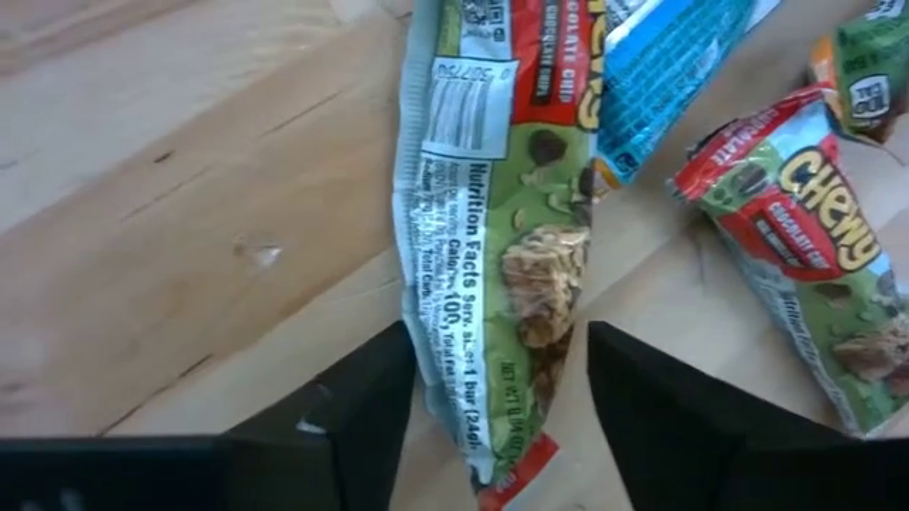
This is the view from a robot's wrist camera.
<question>In a top-to-bottom list of what's in the photo, would the green bar near x=497, y=243 be placed ahead of the blue bar near x=662, y=64?</question>
<answer>No</answer>
<question>From the camera's view, a person staring at the green bar near x=497, y=243 hears 'look at the blue bar near x=662, y=64'. Which way do they turn, left or right?</question>
<answer>Right</answer>
